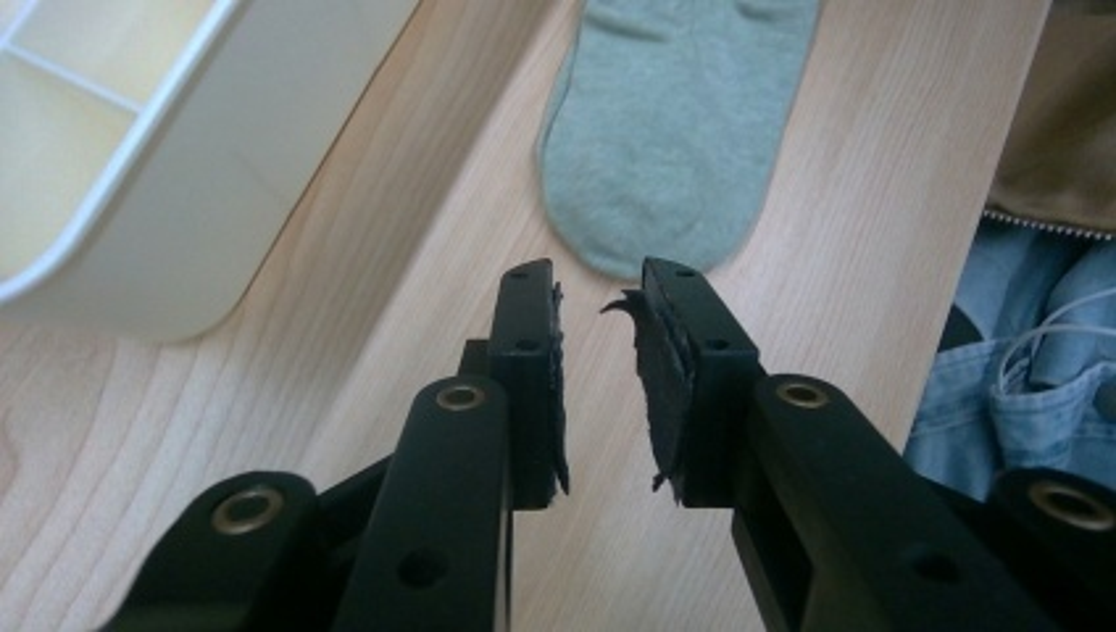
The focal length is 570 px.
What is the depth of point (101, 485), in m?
0.168
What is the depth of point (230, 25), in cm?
12.0
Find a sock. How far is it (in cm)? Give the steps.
Position in the image: (675, 85)
Endpoints: (555, 91), (772, 155)
Span in the image = √((772 − 555)² + (155 − 91)²) = 226 px
Actual span ≈ 8.1 cm
Distance from the camera = focal length × actual span ÷ span in the image = 570 × 8.1 ÷ 226 = 20.4 cm
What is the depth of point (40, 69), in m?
0.143
